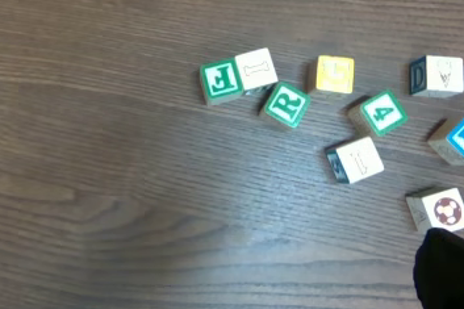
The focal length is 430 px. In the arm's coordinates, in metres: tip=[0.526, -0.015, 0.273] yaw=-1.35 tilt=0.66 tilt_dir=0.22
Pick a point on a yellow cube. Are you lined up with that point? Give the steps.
Yellow cube: pixel (331, 69)
Where the gripper would land, going straight down: (183, 207)
Error right in the picture: about 0.122 m
Error up in the picture: about 0.115 m
Picture right, in the arm's axes = (cos(yaw), sin(yaw)) = (cos(-1.35), sin(-1.35)) = (0.219, -0.976)
Picture up, in the arm's axes = (-sin(yaw), cos(yaw)) = (0.976, 0.219)
Move = error right * picture right + error up * picture up = 0.122 * (0.219, -0.976) + 0.115 * (0.976, 0.219) = (0.139, -0.094) m
Target = tip + move = (0.526, -0.015) + (0.139, -0.094) = (0.665, -0.109) m
Length of the move = sqrt(0.139^2 + (-0.094)^2) = 0.168 m
Lined up (within 0.02 m)? 0.168 >= 0.02, so no
